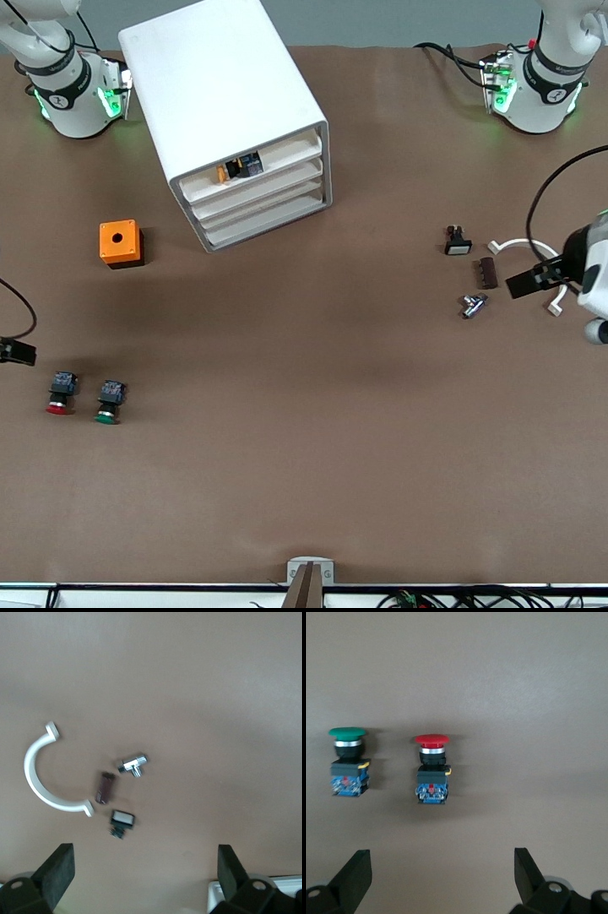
[request] Using depth, how far is the white curved clamp at (x=32, y=777) from the metal fitting at (x=134, y=764)? In inches, please.
[reply] ~8.1 inches
[request] What's the distance to the white curved clamp at (x=32, y=777) from the camera position? In inches, please.
[reply] ~19.5 inches
[request] please estimate depth for the metal fitting at (x=134, y=764)
In inches, please.
[reply] ~18.8 inches
